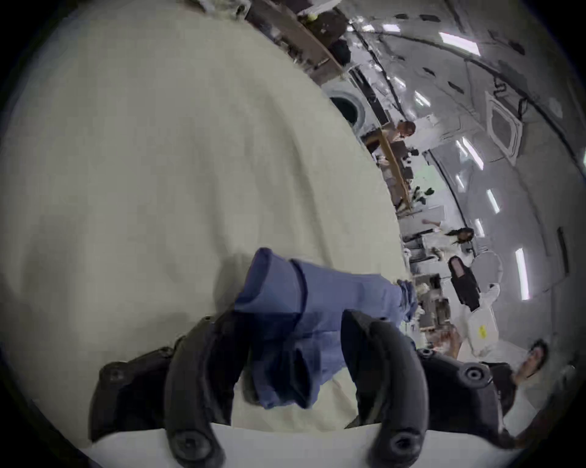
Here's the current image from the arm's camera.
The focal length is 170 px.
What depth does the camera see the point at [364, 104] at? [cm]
98.2cm.

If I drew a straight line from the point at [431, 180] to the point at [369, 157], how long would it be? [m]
4.950m.

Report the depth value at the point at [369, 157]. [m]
0.856m.

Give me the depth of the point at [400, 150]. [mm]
1683mm.

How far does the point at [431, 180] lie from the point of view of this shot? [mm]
3946mm.

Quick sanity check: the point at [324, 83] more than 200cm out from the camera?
No.

